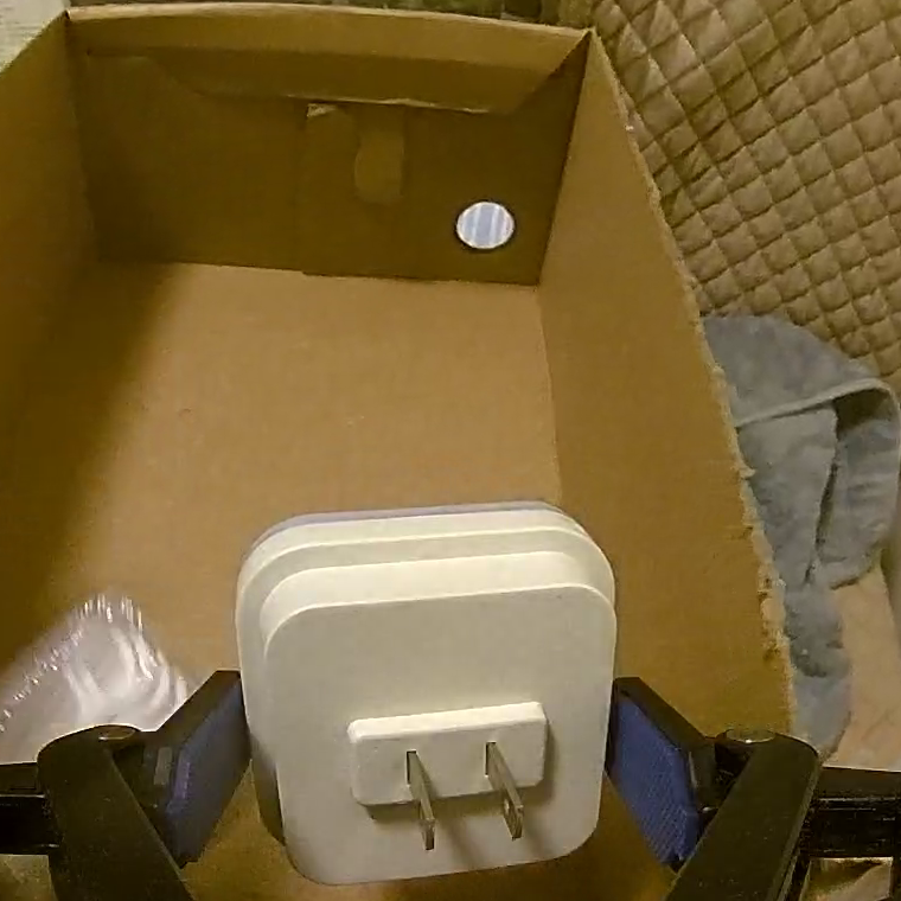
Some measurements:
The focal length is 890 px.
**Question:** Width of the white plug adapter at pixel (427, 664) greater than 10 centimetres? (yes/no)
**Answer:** No

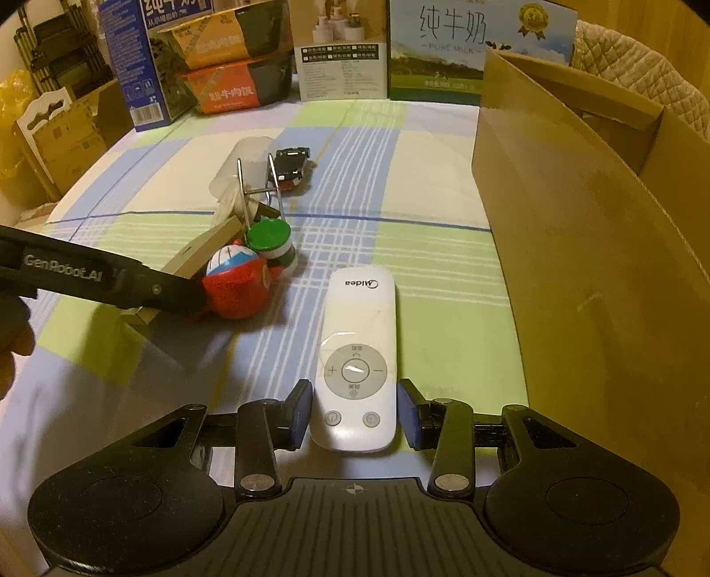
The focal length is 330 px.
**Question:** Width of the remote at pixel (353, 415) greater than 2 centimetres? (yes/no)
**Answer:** Yes

